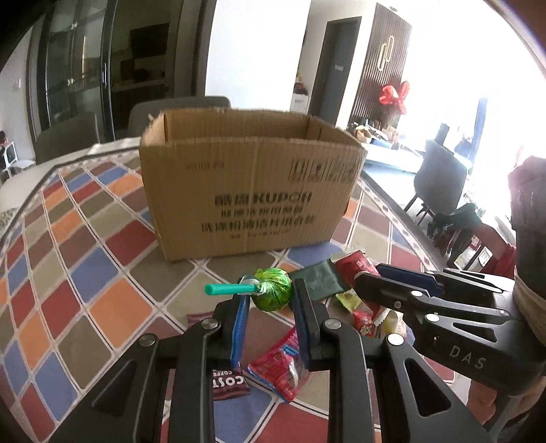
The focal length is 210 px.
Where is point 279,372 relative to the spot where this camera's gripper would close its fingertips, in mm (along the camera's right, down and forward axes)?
(8, 91, 27)

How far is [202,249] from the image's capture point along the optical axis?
0.768 ft

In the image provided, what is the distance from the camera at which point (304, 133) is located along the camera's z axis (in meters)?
0.309

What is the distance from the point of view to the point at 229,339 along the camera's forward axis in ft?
0.240

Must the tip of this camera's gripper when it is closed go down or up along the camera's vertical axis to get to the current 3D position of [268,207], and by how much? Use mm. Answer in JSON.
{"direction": "up", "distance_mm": 60}

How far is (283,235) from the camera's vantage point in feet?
0.841

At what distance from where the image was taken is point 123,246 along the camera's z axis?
240mm

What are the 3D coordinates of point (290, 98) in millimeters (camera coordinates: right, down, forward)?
(142, -934, 1251)

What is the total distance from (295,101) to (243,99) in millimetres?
2323

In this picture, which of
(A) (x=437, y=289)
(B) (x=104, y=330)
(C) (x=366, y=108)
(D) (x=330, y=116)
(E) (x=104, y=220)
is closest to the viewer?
(A) (x=437, y=289)

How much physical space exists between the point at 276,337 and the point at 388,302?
0.412ft

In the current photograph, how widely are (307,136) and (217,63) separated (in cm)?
115.1

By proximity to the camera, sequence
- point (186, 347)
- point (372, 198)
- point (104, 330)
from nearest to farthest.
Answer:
point (186, 347)
point (104, 330)
point (372, 198)

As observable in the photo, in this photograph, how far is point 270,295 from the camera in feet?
0.366

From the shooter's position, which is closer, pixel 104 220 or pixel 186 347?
pixel 186 347

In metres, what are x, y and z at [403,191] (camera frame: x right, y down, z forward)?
(1.648, -0.507, 2.181)

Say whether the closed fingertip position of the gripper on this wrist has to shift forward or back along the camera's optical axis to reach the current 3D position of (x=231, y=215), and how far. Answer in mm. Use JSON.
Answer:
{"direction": "forward", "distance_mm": 78}

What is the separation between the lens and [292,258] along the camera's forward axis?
27.4cm

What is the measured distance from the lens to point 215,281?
231 millimetres

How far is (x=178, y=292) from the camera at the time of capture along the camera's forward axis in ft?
0.699

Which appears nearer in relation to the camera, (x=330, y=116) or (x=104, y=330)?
(x=104, y=330)

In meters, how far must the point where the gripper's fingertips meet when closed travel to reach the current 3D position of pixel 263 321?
0.096

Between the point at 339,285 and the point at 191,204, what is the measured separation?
190mm

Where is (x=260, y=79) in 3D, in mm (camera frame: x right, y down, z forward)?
(-64, -992, 1102)

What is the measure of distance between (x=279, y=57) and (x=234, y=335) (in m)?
1.500

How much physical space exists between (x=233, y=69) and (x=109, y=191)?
116.1 cm

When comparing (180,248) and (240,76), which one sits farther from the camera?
(240,76)
